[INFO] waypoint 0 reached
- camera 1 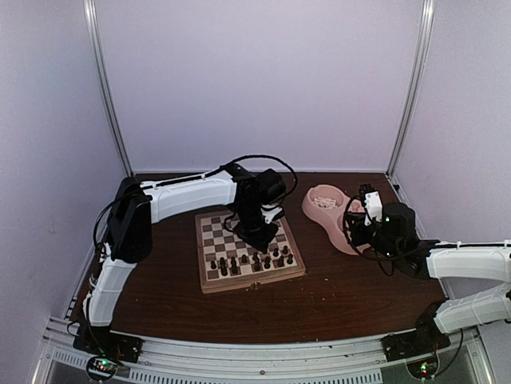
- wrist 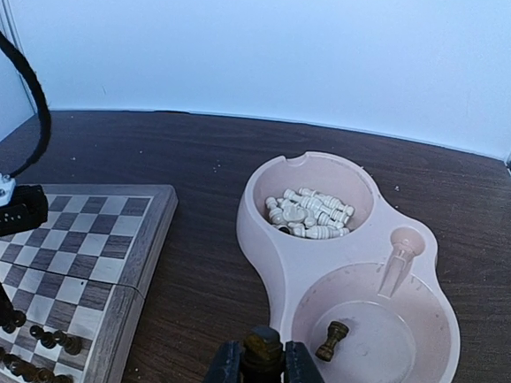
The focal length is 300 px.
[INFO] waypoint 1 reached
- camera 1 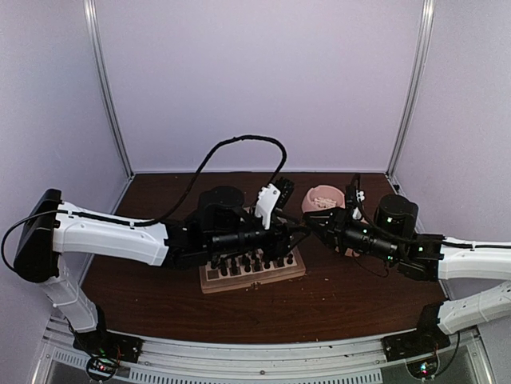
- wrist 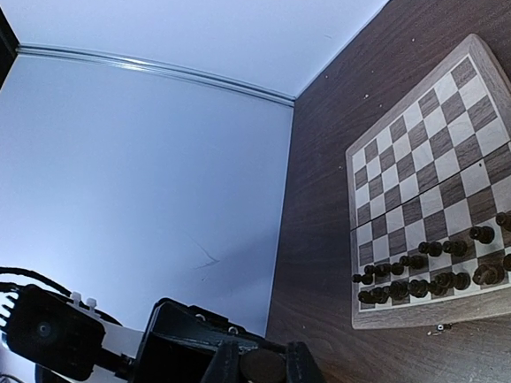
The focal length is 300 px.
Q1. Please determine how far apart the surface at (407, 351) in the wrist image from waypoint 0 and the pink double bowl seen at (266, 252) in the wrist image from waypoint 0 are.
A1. approximately 15.2 centimetres

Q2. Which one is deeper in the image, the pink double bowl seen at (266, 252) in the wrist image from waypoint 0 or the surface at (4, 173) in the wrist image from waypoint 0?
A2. the surface at (4, 173) in the wrist image from waypoint 0

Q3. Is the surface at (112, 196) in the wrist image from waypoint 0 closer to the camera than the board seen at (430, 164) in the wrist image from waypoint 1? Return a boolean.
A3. false

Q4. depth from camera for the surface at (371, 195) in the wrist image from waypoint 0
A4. approximately 28.9 centimetres

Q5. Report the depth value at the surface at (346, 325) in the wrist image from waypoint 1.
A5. approximately 41.8 centimetres

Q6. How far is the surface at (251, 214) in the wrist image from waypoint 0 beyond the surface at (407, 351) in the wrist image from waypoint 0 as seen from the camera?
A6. approximately 7.4 centimetres

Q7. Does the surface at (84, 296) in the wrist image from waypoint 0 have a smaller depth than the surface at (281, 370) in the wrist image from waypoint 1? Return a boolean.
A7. false

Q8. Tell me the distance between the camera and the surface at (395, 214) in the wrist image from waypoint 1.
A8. approximately 34.3 centimetres

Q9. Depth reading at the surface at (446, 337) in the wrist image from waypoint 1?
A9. approximately 24.4 centimetres

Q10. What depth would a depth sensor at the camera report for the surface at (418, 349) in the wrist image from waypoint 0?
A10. approximately 19.8 centimetres

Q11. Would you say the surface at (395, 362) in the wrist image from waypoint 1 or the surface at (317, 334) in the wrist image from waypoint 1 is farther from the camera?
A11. the surface at (317, 334) in the wrist image from waypoint 1

